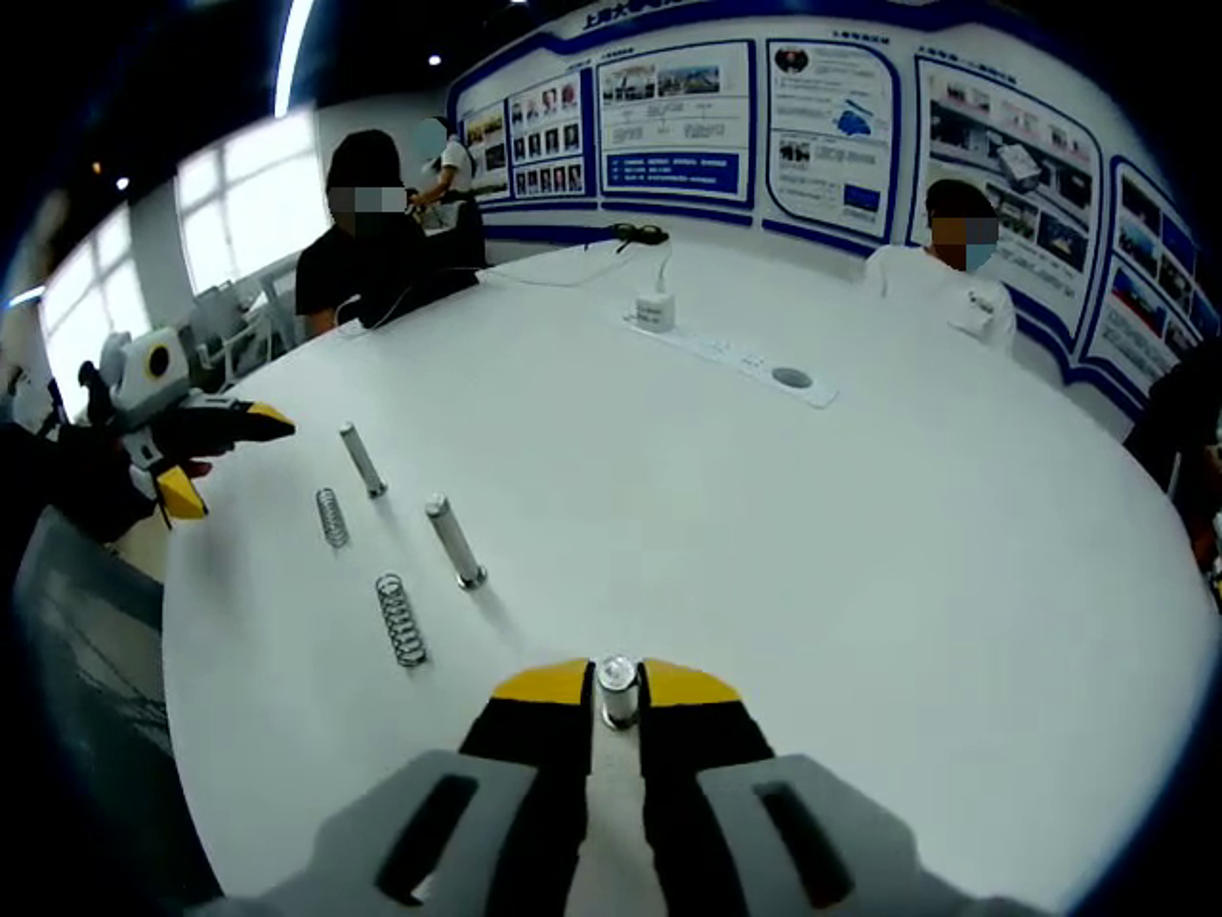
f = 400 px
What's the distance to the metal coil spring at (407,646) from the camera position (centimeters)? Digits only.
15.9
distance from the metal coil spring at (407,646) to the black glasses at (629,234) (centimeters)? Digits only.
99.8
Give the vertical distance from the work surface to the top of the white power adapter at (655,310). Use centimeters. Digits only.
4.2
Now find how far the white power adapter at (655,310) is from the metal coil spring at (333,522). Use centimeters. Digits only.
36.4
